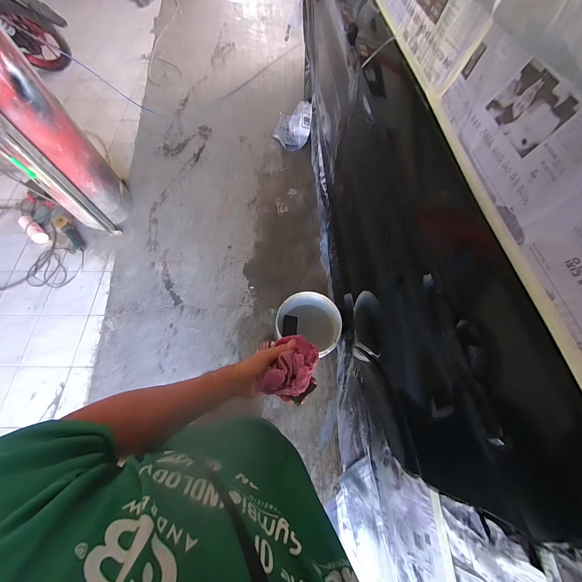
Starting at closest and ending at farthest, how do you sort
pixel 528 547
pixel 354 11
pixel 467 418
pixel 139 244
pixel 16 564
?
1. pixel 16 564
2. pixel 528 547
3. pixel 467 418
4. pixel 354 11
5. pixel 139 244

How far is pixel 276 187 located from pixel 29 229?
1813 millimetres

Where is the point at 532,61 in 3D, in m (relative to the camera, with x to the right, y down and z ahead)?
(0.365, -0.347, 0.388)

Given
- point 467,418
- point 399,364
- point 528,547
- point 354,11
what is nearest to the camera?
point 528,547

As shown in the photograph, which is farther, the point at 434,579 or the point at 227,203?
the point at 227,203

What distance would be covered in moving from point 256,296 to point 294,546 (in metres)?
1.432

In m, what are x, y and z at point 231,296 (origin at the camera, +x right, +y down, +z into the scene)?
(-0.379, 0.035, 1.628)

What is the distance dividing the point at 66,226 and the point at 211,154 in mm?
1223

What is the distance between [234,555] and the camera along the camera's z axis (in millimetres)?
178

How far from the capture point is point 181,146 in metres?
2.257

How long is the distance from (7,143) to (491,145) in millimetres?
1881

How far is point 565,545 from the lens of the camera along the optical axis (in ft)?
0.956

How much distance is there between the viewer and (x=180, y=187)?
2.045 m

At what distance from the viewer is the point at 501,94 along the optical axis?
428 millimetres

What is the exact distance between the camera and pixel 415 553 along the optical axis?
47.5 centimetres

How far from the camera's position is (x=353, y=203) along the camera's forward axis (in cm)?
112.8

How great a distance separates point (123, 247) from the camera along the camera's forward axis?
1.856 metres

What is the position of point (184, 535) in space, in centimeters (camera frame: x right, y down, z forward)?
(-7.0, 16.0, 16.8)

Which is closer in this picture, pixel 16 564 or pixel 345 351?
pixel 16 564

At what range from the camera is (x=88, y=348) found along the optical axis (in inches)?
60.09

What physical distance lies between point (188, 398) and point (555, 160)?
2.074ft

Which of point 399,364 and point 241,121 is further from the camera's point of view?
point 241,121

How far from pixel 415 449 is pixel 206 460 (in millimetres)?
454
